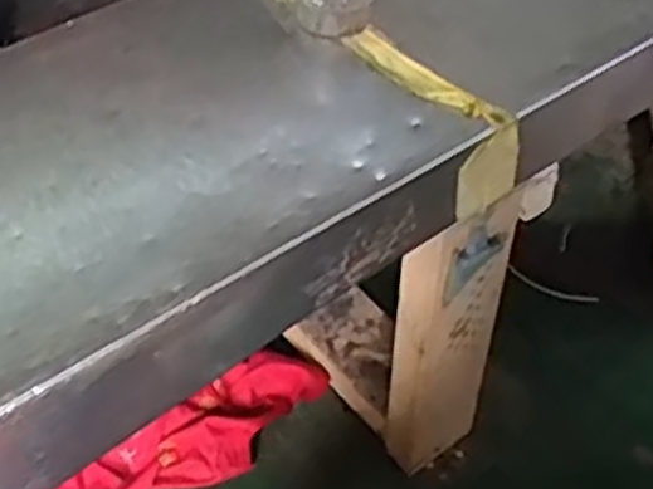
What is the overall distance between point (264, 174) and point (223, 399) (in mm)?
706

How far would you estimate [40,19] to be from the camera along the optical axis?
0.648m

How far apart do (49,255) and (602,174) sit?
1150mm

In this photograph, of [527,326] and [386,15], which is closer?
[386,15]

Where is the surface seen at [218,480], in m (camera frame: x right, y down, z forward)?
(-0.125, 0.272, 1.129)

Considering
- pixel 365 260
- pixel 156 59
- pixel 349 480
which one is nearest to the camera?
pixel 365 260

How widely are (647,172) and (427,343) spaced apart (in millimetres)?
621

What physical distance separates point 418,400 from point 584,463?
0.253 metres

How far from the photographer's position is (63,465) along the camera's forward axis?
0.416 m

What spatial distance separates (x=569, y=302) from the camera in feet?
4.126

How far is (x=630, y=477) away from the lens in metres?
1.126

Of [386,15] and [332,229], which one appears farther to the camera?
[386,15]

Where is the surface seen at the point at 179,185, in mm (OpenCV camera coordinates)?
(-73, -29, 483)

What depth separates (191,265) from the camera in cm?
44.9

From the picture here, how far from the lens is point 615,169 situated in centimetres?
146.2

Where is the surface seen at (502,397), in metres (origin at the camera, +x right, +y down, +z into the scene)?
(0.210, 0.183, 1.173)

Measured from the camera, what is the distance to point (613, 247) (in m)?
1.316

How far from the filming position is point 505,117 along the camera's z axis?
1.672ft

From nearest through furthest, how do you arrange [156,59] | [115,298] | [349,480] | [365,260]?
1. [115,298]
2. [365,260]
3. [156,59]
4. [349,480]

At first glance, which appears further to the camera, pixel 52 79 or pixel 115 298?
pixel 52 79

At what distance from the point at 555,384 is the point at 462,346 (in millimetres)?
277

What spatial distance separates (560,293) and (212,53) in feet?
2.697

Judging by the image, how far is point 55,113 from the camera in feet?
1.682
